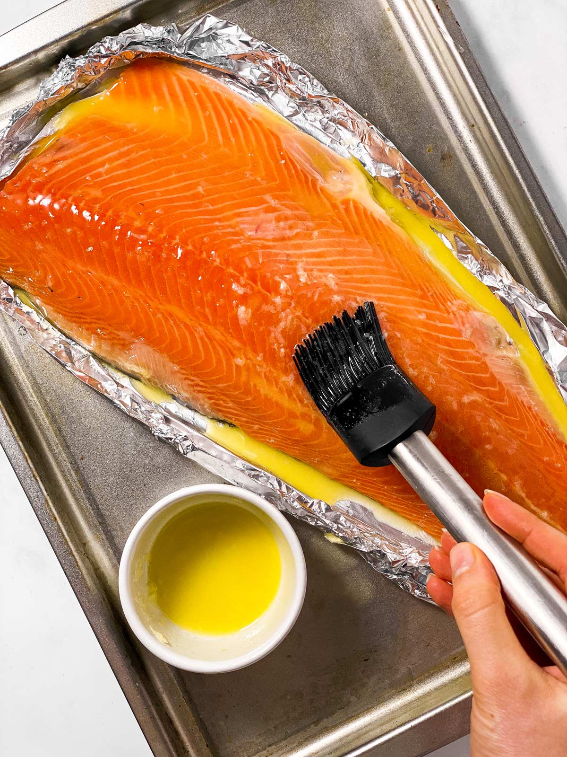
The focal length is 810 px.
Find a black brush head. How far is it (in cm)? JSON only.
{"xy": [361, 385], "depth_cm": 37.3}
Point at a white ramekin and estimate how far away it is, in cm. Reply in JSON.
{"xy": [200, 644], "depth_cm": 41.4}
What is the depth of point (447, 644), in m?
0.441
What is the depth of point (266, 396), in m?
0.404
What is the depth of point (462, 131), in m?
0.445
